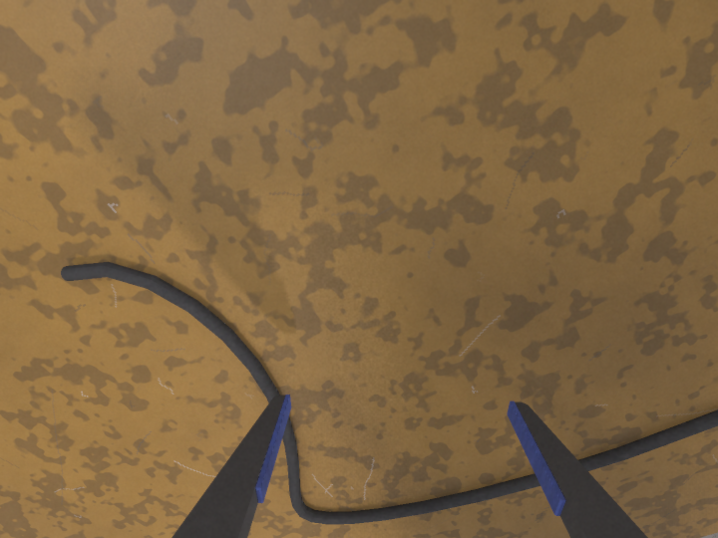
<question>How far back from the lens is the point at (161, 310)?</question>
<answer>In this image, the depth of the point at (161, 310) is roughly 0.12 meters.</answer>
<question>Which sits in front relative to the camera, the point at (640, 83) or the point at (538, 510)?</question>
<answer>Between the point at (640, 83) and the point at (538, 510), the one more in the foreground is the point at (640, 83).</answer>
<question>The point at (584, 66) vs the point at (503, 471): is the first one nearer the camera?</question>
<answer>Yes</answer>
<question>Can you tell how far the point at (354, 57) is from the camera?</question>
<answer>The point at (354, 57) sits 0.09 meters from the camera.</answer>
<question>Depth reading at the point at (378, 268)?</question>
<answer>The depth of the point at (378, 268) is 0.12 meters.</answer>
